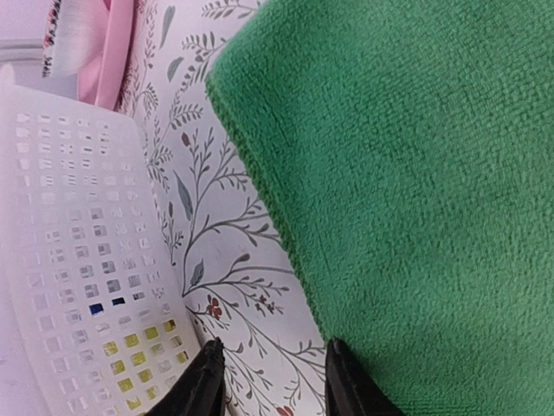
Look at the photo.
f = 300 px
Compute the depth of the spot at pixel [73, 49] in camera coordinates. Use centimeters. ~22.6 centimeters
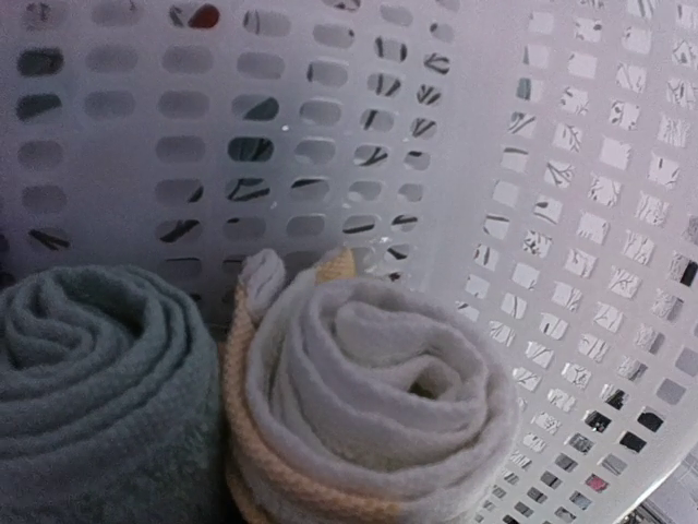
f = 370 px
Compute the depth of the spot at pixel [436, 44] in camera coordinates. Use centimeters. ~9.1 centimeters
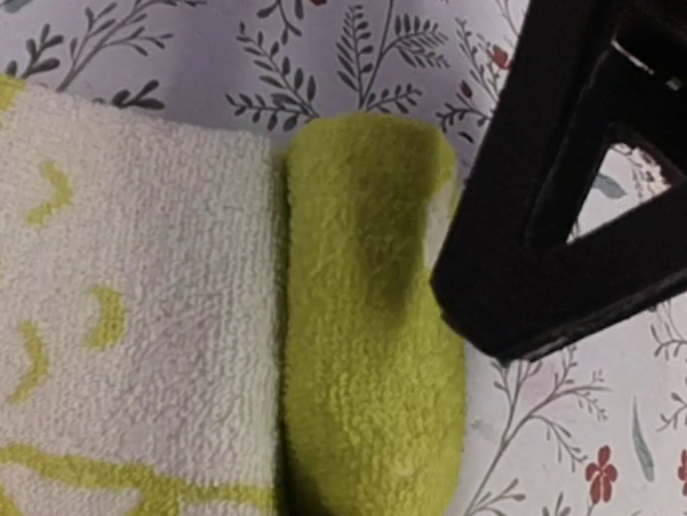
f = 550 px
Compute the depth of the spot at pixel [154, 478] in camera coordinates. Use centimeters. ~8.1 centimeters
